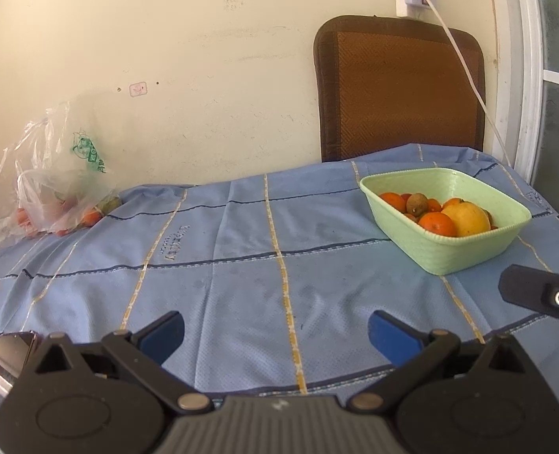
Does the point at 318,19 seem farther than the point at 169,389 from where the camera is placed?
Yes

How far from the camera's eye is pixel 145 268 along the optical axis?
31.3 cm

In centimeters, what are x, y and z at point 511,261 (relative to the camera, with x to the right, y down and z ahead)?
(26.3, 3.4, 25.6)

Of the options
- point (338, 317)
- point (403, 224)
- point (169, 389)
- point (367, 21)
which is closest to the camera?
point (169, 389)

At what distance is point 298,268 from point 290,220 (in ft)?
0.338

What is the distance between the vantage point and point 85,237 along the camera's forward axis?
0.400 metres

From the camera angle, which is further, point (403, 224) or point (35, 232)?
point (35, 232)

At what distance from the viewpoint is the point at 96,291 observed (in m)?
0.279

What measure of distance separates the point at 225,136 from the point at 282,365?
0.424m

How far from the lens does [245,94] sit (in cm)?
47.5

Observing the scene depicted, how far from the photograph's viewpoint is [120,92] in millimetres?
441

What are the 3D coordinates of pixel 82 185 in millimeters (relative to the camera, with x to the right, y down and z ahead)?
(-363, -83, 454)

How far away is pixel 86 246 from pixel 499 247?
540 mm

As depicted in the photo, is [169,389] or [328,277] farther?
[328,277]

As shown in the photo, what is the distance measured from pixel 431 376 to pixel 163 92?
21.30 inches

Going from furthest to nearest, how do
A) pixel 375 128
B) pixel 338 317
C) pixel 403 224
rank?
pixel 375 128 → pixel 403 224 → pixel 338 317

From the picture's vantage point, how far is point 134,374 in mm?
64

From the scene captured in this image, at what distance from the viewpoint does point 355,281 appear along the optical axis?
0.864ft

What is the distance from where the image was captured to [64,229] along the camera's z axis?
16.74 inches

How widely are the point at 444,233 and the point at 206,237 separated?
27.3 cm

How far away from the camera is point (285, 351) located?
203mm

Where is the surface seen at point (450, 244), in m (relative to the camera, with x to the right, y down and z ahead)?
(0.143, 0.012, 0.216)

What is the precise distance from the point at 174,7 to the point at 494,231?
561 millimetres
